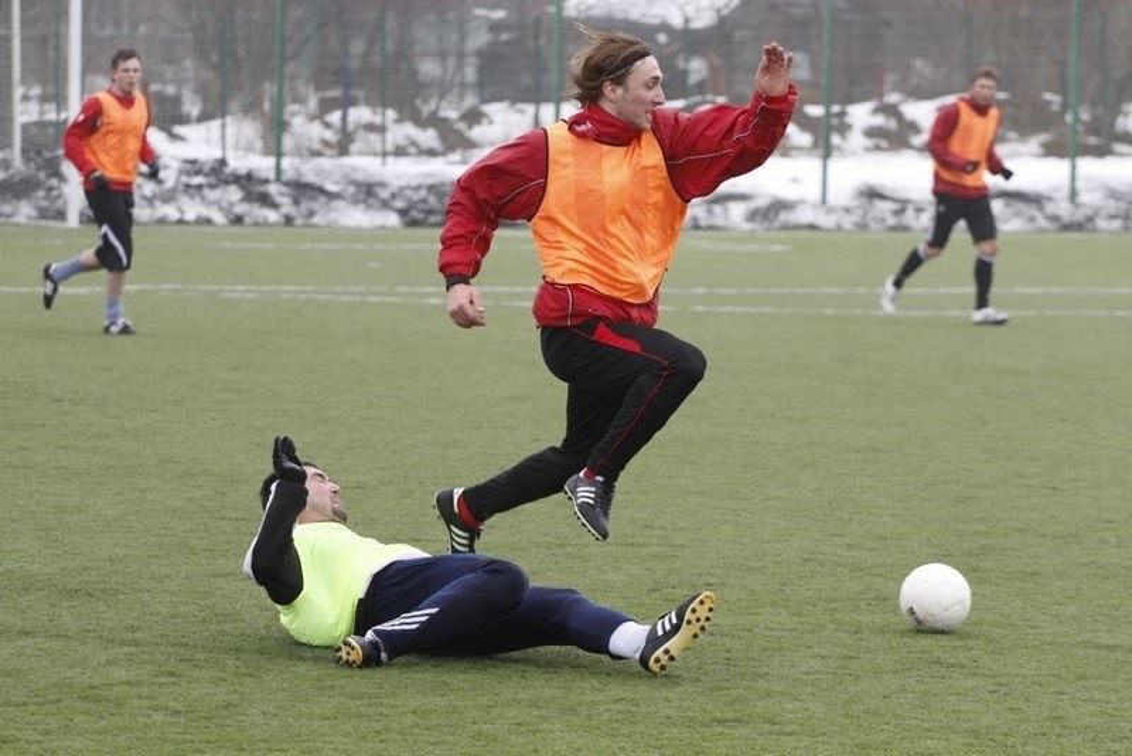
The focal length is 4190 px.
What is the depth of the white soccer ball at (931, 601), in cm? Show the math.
Endpoints: (898, 598), (972, 598)
Real span ≈ 23.1 cm
Span in pixels = 972 - 898 = 74 px
Distance from the camera = focal length · real span / span in pixels = 4190 · 23.1 / 74 = 1308.0 cm
